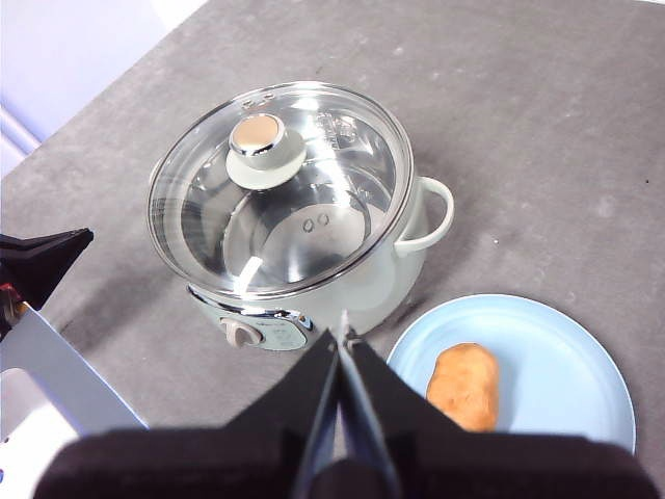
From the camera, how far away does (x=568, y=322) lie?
1.345 feet

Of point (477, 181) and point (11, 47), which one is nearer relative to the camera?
point (477, 181)

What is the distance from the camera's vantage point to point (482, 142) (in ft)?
1.85

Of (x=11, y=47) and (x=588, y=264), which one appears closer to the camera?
(x=588, y=264)

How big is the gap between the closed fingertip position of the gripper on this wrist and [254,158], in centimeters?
26.8

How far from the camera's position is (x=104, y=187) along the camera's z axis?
0.68 m

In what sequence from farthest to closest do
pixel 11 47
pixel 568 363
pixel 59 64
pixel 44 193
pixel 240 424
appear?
pixel 59 64
pixel 11 47
pixel 44 193
pixel 568 363
pixel 240 424

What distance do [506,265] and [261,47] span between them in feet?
1.78

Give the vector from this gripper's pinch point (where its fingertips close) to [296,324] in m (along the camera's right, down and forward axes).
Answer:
(-0.036, 0.037, 0.250)

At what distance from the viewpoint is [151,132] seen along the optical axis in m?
0.72

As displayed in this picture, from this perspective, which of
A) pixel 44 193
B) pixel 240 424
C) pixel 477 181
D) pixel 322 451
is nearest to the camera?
pixel 240 424

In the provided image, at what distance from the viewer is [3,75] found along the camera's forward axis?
119.9cm

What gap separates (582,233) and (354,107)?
0.857 feet

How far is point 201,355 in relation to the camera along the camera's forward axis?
1.641 feet

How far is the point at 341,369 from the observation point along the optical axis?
11.1cm

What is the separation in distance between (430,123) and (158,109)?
0.43m

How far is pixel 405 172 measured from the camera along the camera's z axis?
39.8cm

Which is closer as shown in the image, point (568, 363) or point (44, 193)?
point (568, 363)

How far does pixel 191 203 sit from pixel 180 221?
2.8cm

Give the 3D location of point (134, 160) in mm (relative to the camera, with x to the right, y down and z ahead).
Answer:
(-303, -129, 691)

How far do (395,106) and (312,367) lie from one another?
0.57 meters

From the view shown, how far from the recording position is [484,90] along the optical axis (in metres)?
0.61

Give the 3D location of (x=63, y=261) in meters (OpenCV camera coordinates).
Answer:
(-0.265, 0.013, 0.451)

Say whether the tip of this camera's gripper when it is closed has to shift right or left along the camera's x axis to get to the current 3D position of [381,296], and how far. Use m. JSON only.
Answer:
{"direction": "right", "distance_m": 0.036}

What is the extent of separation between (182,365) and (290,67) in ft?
1.55

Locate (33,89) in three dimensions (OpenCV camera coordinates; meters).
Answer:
(-0.831, -0.429, 1.271)

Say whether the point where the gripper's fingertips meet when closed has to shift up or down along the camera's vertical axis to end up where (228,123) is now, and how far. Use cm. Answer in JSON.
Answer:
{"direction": "up", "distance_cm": 14.7}
